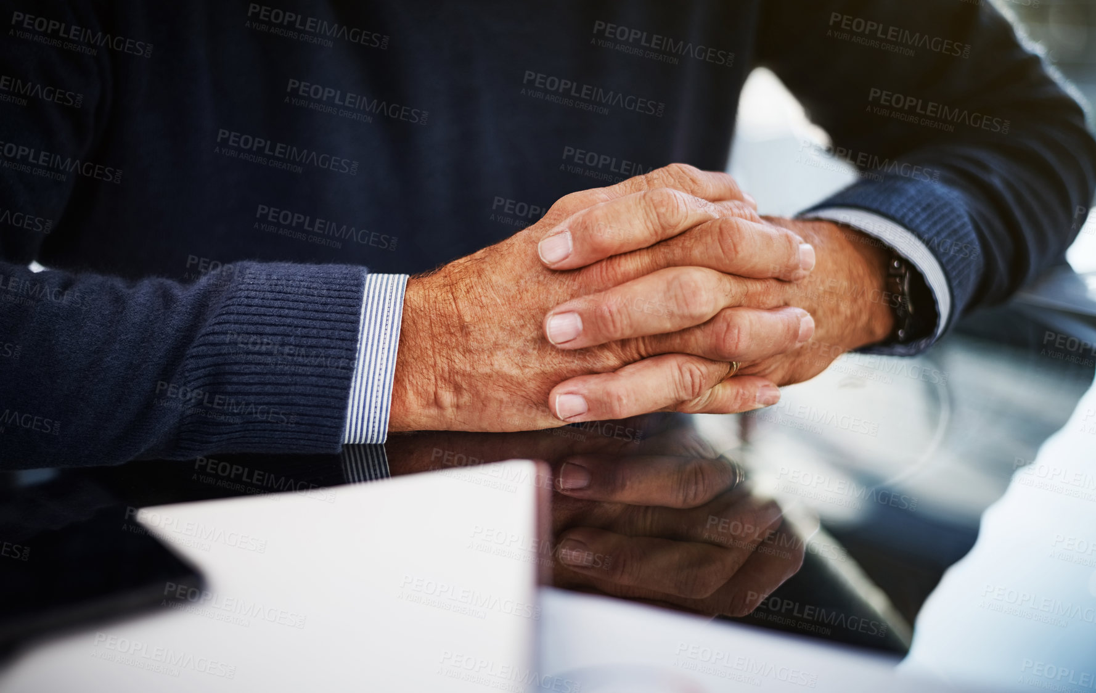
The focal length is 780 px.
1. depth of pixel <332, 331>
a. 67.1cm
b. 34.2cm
b
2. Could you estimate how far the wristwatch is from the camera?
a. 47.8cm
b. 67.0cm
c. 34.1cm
a
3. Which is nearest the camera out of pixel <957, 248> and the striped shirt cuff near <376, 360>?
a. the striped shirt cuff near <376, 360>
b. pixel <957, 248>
a
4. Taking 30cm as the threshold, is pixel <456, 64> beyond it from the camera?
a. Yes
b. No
a
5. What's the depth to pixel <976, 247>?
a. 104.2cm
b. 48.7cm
b
